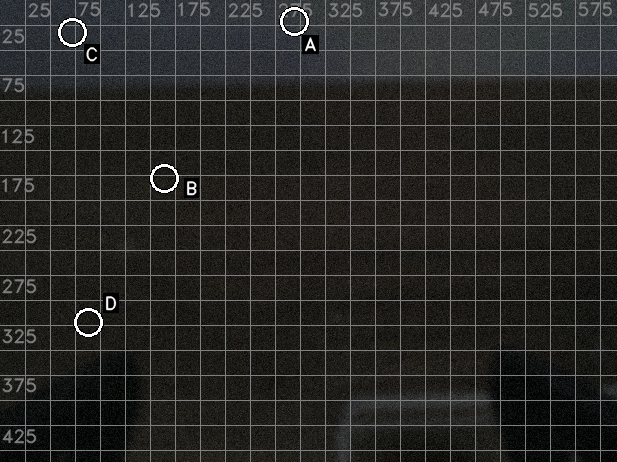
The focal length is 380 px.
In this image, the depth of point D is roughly 11.6 in.
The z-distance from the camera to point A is 12.5 in.
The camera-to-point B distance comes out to 13.3 in.
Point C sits 12.0 in from the camera.
